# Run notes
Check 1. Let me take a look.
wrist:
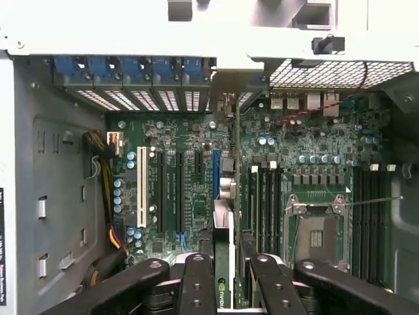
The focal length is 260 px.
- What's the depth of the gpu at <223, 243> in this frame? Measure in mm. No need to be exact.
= 137
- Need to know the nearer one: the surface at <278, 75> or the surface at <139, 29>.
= surface at <139, 29>
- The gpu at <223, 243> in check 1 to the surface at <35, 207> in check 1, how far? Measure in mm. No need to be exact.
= 118
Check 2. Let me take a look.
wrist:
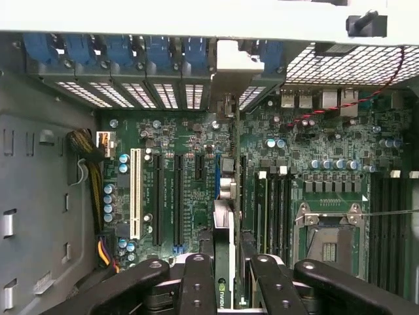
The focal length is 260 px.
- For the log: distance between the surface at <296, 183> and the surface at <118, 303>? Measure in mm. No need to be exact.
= 218
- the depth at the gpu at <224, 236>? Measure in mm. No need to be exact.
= 138
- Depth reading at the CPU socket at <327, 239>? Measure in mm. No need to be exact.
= 265
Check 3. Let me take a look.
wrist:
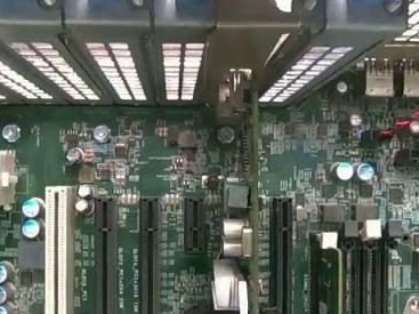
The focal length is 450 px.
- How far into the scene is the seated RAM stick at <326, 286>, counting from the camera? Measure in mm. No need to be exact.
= 195
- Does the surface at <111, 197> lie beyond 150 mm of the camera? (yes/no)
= yes
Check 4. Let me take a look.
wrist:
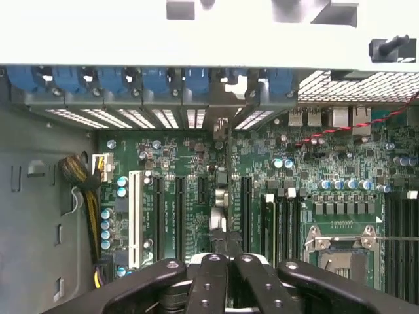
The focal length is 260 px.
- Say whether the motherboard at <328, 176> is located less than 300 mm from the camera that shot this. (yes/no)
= yes
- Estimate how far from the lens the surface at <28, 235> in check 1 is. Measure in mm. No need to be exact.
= 151
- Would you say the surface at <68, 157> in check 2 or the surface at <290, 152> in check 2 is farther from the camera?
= surface at <290, 152> in check 2
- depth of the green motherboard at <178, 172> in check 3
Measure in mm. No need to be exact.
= 212
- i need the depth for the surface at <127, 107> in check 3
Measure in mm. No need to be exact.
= 213
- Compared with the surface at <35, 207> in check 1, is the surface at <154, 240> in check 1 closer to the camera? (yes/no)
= no
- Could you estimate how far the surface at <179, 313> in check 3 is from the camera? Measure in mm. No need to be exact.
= 207
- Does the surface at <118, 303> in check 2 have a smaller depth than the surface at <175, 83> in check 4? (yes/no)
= yes
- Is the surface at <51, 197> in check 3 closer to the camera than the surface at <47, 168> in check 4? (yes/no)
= no
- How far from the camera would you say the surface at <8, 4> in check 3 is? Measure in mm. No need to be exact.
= 103
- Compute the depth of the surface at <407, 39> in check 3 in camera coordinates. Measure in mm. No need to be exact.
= 183
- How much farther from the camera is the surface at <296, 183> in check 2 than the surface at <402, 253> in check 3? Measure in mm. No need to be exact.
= 47
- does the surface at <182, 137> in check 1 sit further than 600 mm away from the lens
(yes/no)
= no
